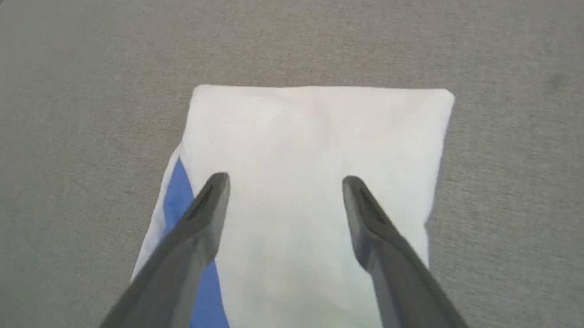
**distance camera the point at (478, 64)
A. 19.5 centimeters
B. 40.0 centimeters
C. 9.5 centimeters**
A

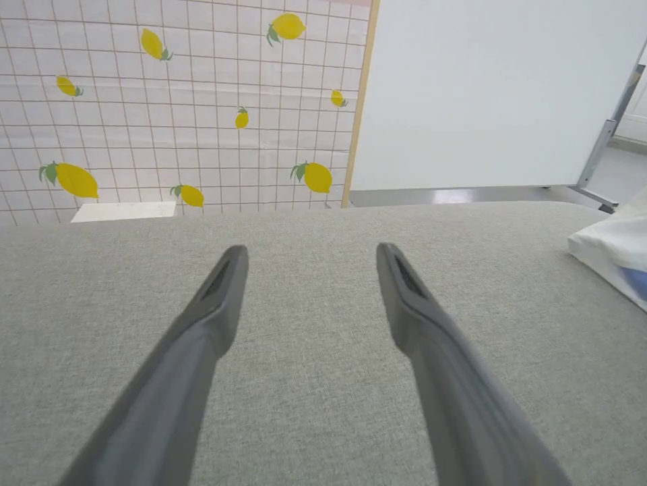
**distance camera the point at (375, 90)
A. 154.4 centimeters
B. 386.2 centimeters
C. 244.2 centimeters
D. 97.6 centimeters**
D

